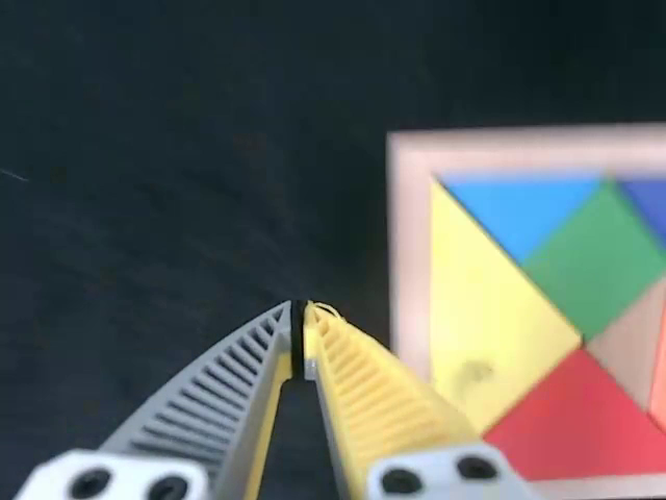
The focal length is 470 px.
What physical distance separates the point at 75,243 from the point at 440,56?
11.9 centimetres

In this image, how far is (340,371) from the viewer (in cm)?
10.4

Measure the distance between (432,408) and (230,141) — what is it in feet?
0.294

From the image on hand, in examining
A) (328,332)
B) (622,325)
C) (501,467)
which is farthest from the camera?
(622,325)

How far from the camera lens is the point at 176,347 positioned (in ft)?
0.493

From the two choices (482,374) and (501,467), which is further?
(482,374)

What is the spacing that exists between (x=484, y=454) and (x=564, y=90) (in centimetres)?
10.7

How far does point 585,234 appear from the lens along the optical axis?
14.5cm

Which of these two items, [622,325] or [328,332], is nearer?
[328,332]

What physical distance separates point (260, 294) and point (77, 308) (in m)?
0.056

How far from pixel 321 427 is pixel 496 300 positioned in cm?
7.1

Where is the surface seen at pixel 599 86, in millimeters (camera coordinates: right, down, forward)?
(79, -45, 136)

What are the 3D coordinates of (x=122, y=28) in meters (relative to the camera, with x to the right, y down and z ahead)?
(-0.053, -0.058, 0.127)

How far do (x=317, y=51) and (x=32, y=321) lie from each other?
118mm

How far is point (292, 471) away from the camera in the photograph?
0.535ft

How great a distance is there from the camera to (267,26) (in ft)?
0.421

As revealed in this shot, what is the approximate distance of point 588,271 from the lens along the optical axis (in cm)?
14.7

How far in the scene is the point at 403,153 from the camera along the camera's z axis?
0.135m

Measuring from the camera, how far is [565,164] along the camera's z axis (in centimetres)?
13.9

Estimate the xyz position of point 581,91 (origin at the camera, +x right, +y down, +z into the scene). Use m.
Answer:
(0.074, -0.044, 0.136)

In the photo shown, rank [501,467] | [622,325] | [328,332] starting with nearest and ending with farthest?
1. [501,467]
2. [328,332]
3. [622,325]

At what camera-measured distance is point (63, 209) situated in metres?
0.139

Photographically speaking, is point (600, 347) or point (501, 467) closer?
point (501, 467)
